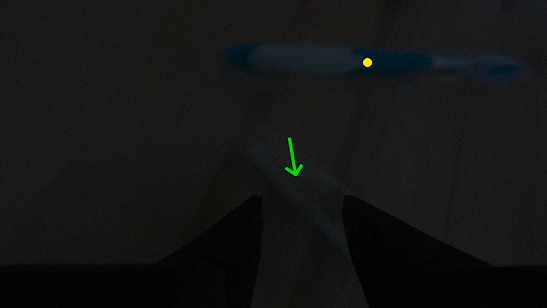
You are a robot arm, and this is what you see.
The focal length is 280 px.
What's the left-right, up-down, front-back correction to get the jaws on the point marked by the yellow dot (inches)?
Right by 1.3 in, up by 2.1 in and forward by 1.7 in
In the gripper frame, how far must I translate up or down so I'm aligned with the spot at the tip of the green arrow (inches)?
Up by 0.4 in
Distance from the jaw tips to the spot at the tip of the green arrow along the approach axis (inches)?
0.3 in
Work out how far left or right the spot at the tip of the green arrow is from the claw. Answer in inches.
Left by 0.1 in
